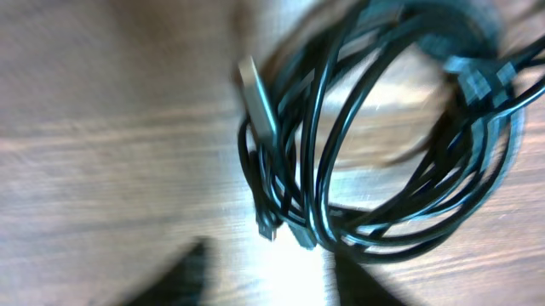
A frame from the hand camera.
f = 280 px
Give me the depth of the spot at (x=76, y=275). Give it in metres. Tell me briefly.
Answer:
Around 0.211 meters.
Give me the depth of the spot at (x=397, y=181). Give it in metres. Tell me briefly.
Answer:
Around 0.172 meters.
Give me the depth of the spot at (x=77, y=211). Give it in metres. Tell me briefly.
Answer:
Around 0.170 meters.
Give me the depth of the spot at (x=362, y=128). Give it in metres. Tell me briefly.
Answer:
Around 0.147 meters.
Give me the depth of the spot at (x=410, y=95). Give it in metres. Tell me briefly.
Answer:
Around 0.137 meters.
